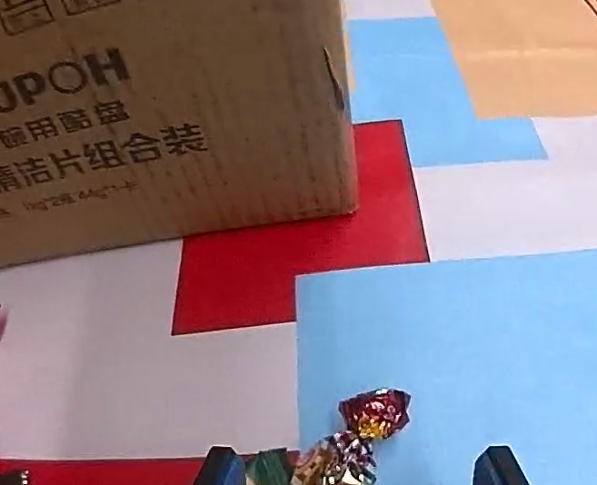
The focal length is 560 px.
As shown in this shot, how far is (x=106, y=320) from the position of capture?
0.209 meters

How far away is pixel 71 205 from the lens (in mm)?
205

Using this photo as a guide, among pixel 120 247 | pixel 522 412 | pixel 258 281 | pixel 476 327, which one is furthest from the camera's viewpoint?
pixel 120 247

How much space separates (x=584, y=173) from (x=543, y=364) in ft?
0.315

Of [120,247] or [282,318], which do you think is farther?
[120,247]

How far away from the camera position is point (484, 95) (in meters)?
0.258

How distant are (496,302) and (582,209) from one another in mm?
60

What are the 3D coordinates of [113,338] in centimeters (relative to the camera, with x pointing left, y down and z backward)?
(7.1, 3.5, -20.3)

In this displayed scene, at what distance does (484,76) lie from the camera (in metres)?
0.268

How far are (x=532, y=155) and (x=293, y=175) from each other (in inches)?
4.27

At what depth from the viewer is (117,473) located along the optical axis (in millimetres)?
168

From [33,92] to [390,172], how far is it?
0.472 feet

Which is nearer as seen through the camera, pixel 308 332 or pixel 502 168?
pixel 308 332

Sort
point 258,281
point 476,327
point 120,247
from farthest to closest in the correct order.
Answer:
point 120,247, point 258,281, point 476,327

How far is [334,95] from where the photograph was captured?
17.1cm

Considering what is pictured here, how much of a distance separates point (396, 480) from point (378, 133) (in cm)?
15.4

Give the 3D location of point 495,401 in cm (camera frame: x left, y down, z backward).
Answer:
(-6.1, 4.9, -16.2)

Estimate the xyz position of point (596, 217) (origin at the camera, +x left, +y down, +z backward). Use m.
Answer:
(-0.118, -0.012, -0.201)

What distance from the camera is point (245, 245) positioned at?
0.219 meters

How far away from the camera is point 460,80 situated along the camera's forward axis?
0.268 meters

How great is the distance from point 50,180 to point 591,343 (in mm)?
200

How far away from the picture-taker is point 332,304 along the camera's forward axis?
195 mm
